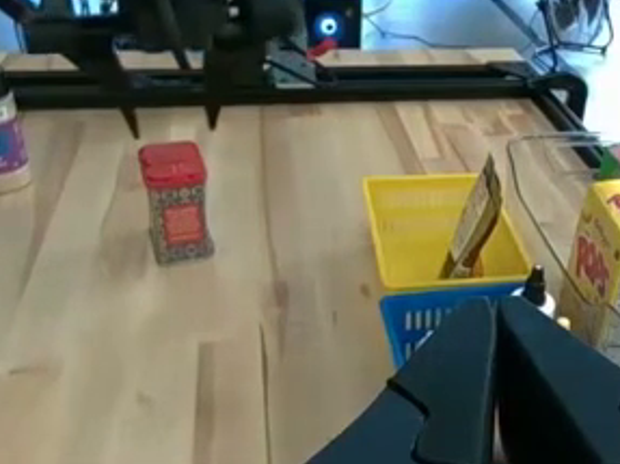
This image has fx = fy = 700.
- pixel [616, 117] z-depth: 2.703 m
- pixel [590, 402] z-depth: 0.068 m
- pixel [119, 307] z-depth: 0.565 m
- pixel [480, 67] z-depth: 0.930 m
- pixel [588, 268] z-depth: 0.468 m
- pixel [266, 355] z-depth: 0.517 m
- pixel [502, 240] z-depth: 0.559 m
